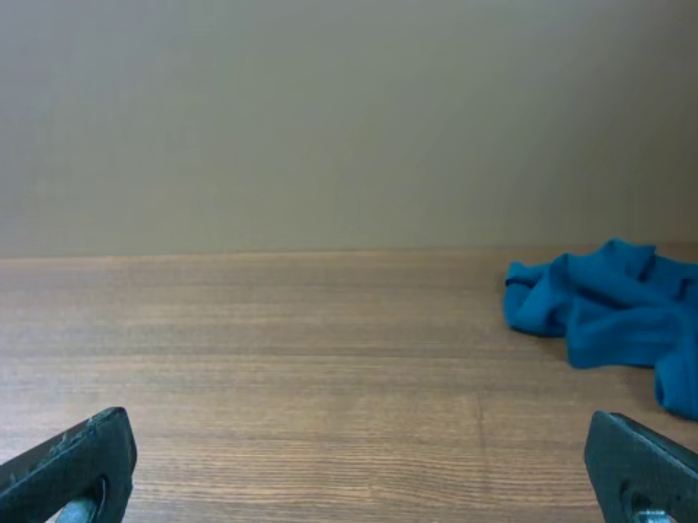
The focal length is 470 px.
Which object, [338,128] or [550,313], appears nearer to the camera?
[550,313]

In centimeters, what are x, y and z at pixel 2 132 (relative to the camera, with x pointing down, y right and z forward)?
(-16.1, -43.3, 60.5)

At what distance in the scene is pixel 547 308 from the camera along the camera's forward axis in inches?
16.88

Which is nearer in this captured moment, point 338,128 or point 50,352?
point 50,352

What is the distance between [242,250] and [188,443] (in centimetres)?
34.2

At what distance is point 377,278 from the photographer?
22.01 inches

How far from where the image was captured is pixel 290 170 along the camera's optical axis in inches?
23.41

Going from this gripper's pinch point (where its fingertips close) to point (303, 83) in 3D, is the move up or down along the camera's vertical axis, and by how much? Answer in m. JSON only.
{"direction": "up", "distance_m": 0.239}

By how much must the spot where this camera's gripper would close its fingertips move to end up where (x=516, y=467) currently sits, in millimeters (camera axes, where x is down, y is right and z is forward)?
(101, 106, 209)

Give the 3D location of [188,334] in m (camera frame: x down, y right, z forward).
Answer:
(0.073, -0.160, 0.479)

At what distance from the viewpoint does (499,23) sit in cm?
49.2

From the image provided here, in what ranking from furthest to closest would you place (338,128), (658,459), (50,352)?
(338,128) > (50,352) > (658,459)

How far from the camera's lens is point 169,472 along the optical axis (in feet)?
1.066

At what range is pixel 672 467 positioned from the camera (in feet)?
0.225

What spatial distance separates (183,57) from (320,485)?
1.556 feet

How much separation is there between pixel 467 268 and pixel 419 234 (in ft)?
0.283

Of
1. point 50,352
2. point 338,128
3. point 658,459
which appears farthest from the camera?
point 338,128

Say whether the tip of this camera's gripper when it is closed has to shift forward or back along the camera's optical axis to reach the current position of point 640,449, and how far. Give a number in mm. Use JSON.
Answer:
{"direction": "back", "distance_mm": 19}

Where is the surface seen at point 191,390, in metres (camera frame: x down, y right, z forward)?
(0.108, -0.132, 0.402)

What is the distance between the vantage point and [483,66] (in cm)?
51.4

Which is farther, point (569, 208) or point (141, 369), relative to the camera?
point (569, 208)

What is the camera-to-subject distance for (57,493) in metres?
0.073

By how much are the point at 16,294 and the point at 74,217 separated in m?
0.125

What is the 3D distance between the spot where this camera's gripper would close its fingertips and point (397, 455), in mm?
249

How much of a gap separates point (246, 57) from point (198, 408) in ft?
1.244

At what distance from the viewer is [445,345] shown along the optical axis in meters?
0.428

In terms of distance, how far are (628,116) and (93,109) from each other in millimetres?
633
